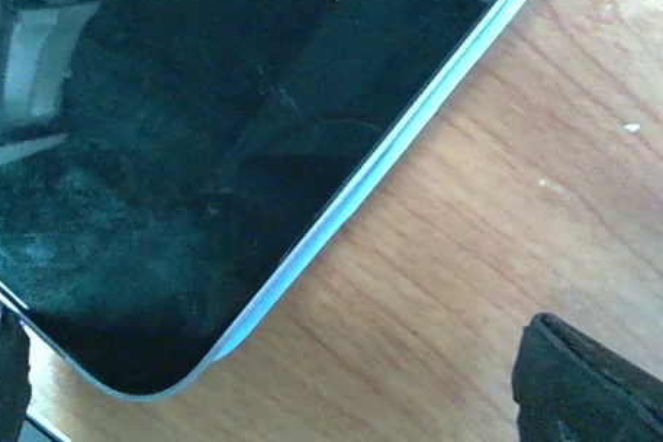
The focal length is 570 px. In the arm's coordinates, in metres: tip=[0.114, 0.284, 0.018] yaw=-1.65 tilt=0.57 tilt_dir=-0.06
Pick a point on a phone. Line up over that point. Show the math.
Phone: pixel (160, 103)
Where the gripper would land: (277, 315)
Offset right in the picture ≈ -0.019 m
Offset up in the picture ≈ 0.039 m
Picture right, in the arm's axes = (cos(yaw), sin(yaw)) = (cos(-1.65), sin(-1.65)) = (-0.079, -0.997)
Picture up, in the arm's axes = (-sin(yaw), cos(yaw)) = (0.997, -0.079)
Move = offset right × picture right + offset up × picture up = -0.019 × (-0.079, -0.997) + 0.039 × (0.997, -0.079) = (0.040, 0.016) m
New position = tip + move = (0.114, 0.284) + (0.040, 0.016) = (0.154, 0.300) m
Length of the move = √(0.040² + 0.016²) = 0.043 m
Already lined up (within 0.02 m)? 0.043 ≥ 0.02, so no
